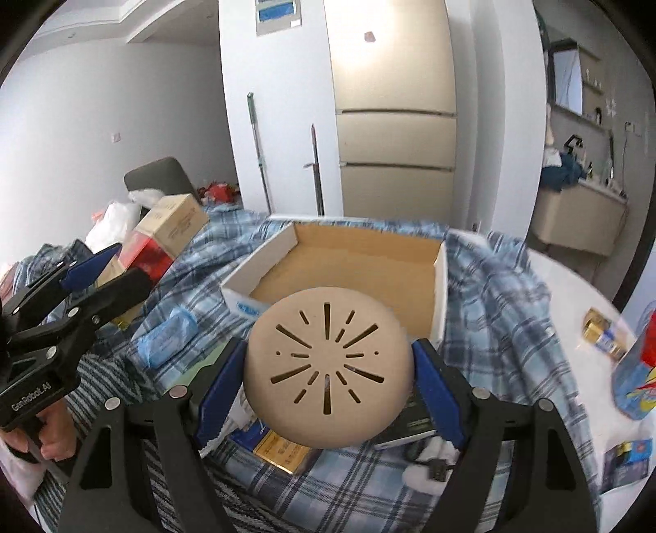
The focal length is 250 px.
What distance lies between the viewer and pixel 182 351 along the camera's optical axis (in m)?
0.25

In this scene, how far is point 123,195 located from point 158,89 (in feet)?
4.32

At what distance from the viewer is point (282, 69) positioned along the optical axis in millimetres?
1226

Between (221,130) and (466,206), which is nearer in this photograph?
(466,206)

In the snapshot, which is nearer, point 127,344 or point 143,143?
point 127,344

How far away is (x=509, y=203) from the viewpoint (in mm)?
988

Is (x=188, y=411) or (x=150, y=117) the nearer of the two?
(x=188, y=411)

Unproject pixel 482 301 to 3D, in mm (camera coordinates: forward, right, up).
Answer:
(265, 190, -34)

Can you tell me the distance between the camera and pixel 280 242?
38.0cm

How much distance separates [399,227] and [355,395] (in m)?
0.41

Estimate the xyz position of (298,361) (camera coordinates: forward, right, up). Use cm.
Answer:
(10.7, -1.3, -3.9)

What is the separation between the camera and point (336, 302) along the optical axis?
125mm

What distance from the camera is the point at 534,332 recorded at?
7.28 inches

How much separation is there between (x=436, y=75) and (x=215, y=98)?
125.77 inches

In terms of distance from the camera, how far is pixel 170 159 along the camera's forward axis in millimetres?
910

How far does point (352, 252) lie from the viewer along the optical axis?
390mm

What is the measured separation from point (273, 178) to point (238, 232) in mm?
1413
